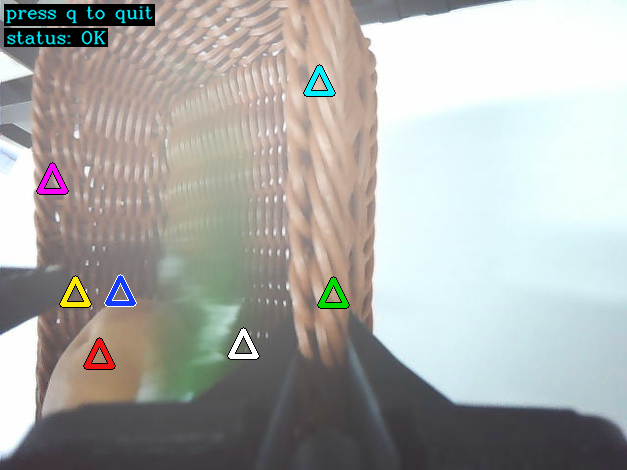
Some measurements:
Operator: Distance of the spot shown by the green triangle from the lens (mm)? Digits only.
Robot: 105
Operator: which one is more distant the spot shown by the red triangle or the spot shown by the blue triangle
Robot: spot shown by the blue triangle
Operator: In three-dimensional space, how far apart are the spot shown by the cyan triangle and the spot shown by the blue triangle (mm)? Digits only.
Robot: 185
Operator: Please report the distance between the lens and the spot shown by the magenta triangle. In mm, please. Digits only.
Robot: 223
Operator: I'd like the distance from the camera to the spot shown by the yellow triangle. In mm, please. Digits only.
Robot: 223
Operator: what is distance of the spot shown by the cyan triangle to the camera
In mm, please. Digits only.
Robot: 108
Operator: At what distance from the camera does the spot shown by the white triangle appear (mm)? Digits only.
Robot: 198
